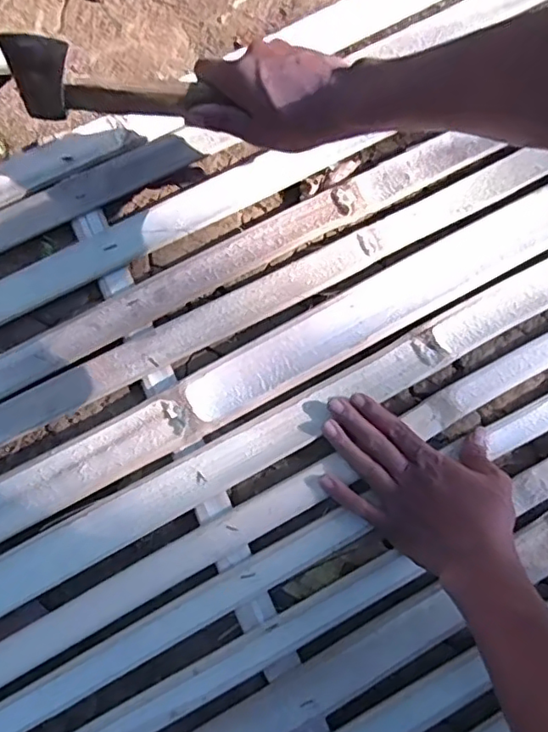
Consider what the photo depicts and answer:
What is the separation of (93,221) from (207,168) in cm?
12.7

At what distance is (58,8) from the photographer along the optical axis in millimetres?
625

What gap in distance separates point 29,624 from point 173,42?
577 millimetres

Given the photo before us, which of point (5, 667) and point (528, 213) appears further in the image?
point (528, 213)

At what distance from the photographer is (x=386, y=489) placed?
0.477 metres

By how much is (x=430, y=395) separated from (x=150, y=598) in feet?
0.987

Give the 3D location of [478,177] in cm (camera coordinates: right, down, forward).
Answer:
(19.0, -17.5, 57.5)

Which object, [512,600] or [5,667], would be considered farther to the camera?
[5,667]

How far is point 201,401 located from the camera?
1.608 ft

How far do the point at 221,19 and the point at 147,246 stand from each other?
27.5cm

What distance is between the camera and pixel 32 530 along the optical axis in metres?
0.454

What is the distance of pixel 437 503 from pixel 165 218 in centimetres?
34.8

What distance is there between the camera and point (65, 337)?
50.4 centimetres

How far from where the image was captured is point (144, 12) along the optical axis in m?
0.633

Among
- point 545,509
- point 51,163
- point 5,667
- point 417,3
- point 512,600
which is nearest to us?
point 512,600

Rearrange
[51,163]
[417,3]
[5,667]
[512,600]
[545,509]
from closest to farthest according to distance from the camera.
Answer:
[512,600] < [5,667] < [545,509] < [51,163] < [417,3]

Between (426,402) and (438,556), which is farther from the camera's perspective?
(426,402)

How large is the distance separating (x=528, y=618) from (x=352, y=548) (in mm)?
155

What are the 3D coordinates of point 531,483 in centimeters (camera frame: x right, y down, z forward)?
(21.8, 10.1, 49.9)

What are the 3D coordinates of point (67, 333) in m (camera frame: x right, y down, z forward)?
(-0.182, -0.028, 0.506)

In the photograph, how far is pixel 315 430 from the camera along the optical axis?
50.1 centimetres

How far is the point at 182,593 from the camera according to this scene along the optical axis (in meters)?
0.459

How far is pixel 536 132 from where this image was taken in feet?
1.199
